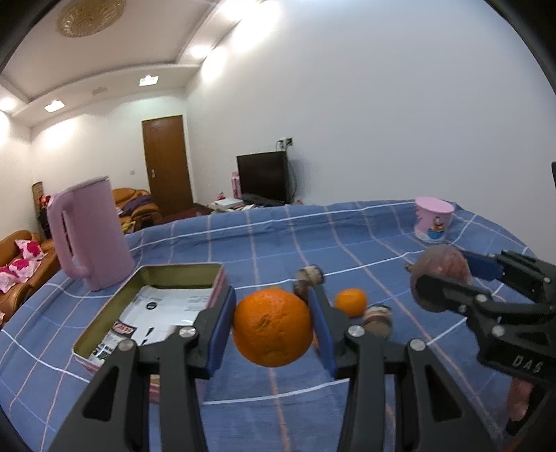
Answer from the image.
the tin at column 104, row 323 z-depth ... 0.193 metres
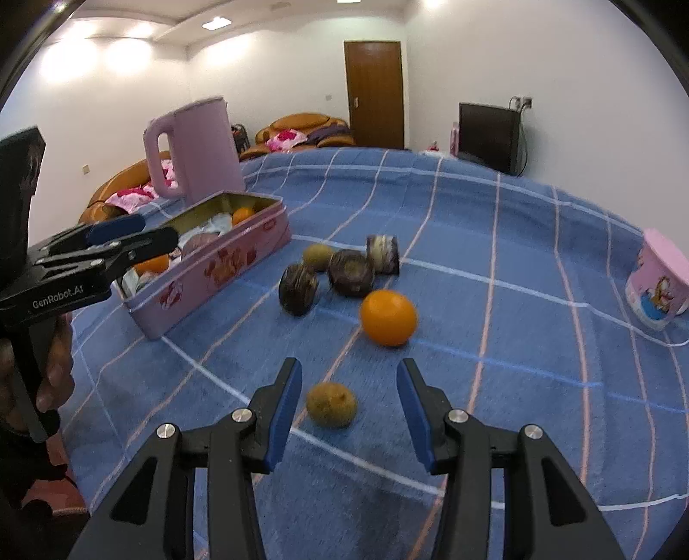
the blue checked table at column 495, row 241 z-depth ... 0.273 metres
